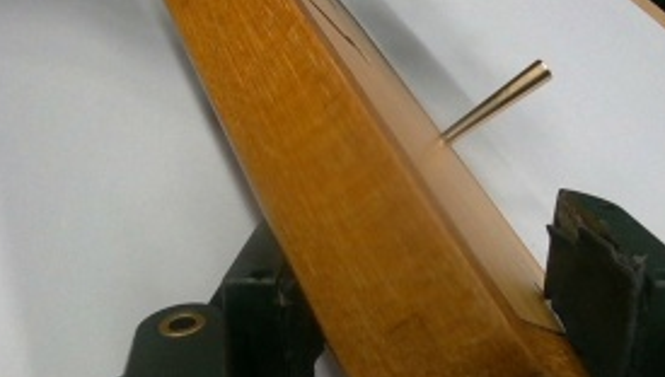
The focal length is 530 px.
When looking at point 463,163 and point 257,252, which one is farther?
point 463,163

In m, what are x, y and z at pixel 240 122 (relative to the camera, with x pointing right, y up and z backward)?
(-0.015, 0.011, -0.090)

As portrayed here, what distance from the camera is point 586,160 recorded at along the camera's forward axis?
0.761 ft

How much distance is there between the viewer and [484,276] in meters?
0.067

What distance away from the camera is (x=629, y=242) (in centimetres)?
7.7

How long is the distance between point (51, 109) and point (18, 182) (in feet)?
0.105

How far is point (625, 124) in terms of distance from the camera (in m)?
0.262

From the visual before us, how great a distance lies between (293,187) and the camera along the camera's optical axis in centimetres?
8.1

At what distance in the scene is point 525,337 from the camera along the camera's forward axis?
0.065 meters

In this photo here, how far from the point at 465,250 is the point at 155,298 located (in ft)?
0.334

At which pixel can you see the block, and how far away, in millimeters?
(359,184), 76 millimeters

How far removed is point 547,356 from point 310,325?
1.44 inches

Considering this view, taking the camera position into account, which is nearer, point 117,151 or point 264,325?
point 264,325

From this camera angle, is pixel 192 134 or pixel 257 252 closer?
pixel 257 252

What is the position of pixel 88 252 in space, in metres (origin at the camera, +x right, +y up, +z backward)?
(-0.066, -0.018, -0.149)

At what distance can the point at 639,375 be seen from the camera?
7.1cm

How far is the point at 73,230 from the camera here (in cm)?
15.3
